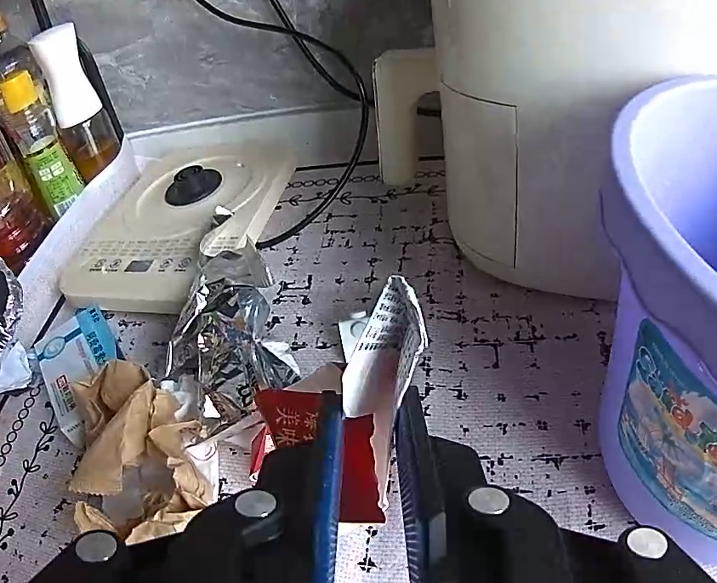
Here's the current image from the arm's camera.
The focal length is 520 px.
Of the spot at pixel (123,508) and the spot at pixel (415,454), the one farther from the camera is the spot at pixel (123,508).
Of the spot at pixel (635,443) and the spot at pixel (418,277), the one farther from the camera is the spot at pixel (418,277).
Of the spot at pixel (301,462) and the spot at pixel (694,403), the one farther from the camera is the spot at pixel (694,403).
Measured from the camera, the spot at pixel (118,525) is 23.9 cm away.
